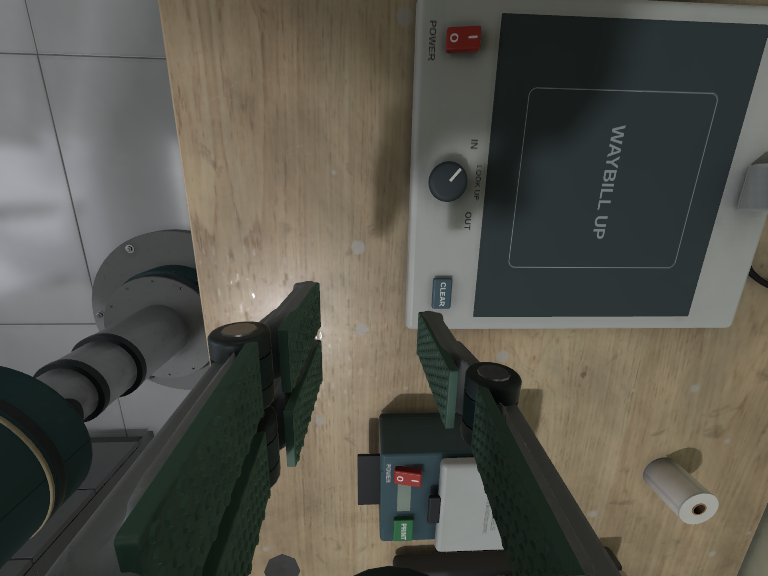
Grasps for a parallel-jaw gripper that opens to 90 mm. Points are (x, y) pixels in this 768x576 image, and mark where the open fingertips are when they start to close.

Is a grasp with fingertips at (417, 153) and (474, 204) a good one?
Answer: Yes

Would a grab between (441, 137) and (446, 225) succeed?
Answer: Yes

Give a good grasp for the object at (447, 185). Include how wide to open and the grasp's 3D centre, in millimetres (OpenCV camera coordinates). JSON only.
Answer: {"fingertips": [[443, 149], [444, 214]], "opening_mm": 53, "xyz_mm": [51, -90, 289]}

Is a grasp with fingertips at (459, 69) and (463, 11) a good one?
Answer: Yes

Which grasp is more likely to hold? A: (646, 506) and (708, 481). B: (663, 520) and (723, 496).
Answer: A

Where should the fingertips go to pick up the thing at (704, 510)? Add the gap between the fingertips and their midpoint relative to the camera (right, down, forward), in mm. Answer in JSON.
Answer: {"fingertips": [[652, 502], [698, 469]], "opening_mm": 66, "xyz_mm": [347, 236, 404]}

